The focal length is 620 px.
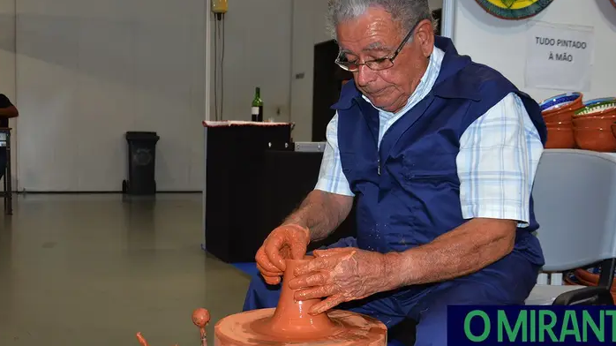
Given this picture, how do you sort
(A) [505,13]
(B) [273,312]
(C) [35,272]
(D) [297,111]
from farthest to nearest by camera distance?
(D) [297,111] > (C) [35,272] > (A) [505,13] > (B) [273,312]

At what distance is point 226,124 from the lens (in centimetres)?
459

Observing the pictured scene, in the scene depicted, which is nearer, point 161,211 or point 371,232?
point 371,232

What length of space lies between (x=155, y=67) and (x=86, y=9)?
4.52ft

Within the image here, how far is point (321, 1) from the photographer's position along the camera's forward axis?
10.7 meters

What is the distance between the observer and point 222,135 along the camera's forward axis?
4.63 meters

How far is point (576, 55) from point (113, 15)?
27.9 feet

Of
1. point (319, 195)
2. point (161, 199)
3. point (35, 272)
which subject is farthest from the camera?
point (161, 199)

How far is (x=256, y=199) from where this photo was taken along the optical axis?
4505mm

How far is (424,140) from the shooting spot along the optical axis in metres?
1.54

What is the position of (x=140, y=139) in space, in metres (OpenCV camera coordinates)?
(-2.59, -0.53, 9.55)

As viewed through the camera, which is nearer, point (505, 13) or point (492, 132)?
point (492, 132)

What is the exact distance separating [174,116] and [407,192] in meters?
9.10

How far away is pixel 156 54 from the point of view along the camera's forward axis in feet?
33.1

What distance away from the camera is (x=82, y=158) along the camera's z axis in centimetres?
976

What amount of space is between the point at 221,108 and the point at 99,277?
674 cm

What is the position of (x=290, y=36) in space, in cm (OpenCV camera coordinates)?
(-31, -239, 1096)

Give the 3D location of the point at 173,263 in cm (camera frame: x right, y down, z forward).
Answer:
(-98, 66, 449)

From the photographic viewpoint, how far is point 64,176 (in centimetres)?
971

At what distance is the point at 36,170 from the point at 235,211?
6.24 m

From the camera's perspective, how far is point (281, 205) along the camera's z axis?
4.40 metres

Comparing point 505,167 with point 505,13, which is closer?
point 505,167

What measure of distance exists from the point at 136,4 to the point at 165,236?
565cm
